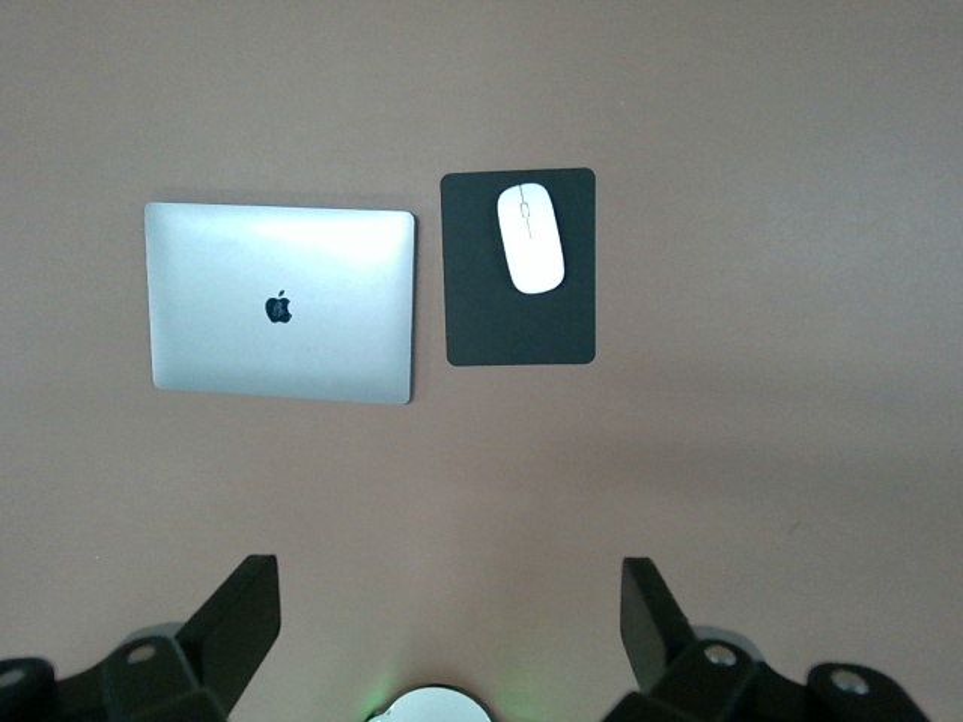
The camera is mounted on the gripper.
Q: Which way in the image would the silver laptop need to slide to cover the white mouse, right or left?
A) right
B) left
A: A)
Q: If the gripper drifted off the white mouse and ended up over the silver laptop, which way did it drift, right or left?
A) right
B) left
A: B)
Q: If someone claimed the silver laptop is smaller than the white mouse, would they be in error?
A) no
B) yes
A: B)
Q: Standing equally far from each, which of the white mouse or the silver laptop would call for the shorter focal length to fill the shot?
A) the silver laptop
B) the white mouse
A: A)
